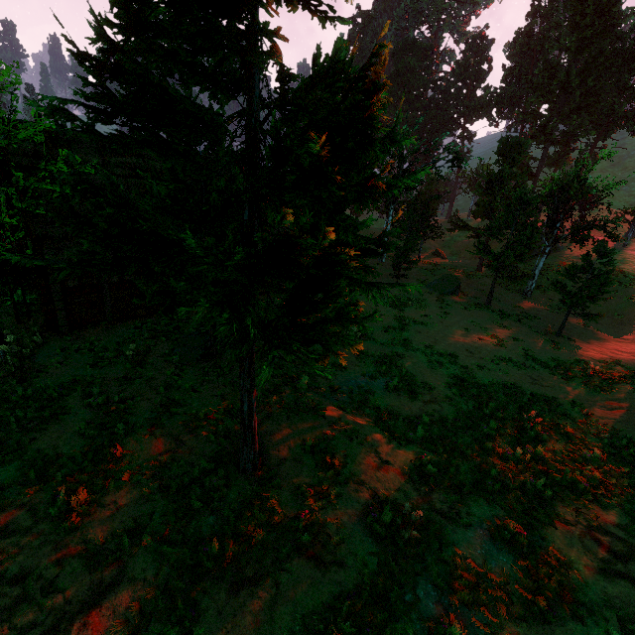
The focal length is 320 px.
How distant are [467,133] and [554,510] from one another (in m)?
61.8

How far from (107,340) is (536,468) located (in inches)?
629

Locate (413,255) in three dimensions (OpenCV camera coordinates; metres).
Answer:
(12.36, -8.01, 41.00)

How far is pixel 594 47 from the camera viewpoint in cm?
4131

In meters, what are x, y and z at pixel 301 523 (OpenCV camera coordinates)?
(-0.33, 4.18, 6.45)

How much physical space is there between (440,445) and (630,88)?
51.4 m

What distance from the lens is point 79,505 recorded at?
690 centimetres

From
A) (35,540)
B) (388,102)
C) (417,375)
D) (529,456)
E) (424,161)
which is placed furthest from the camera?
(424,161)

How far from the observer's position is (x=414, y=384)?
13.4 meters

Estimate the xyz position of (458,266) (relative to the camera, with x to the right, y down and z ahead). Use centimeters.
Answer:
(1707, -617, 3834)

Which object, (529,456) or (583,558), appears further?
(529,456)

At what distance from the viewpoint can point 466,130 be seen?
193 feet

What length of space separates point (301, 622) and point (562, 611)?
4.70m

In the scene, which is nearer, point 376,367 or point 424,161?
point 376,367

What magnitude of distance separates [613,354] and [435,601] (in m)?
21.1

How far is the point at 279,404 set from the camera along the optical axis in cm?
994

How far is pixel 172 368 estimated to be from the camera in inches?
463

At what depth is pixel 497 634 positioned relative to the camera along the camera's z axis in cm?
531

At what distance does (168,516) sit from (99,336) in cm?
970

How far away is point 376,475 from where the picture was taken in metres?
7.98

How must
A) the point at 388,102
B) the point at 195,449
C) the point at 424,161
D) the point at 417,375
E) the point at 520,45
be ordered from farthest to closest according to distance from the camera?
the point at 424,161, the point at 520,45, the point at 417,375, the point at 195,449, the point at 388,102

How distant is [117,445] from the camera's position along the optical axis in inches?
324

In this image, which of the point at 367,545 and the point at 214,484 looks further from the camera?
the point at 214,484
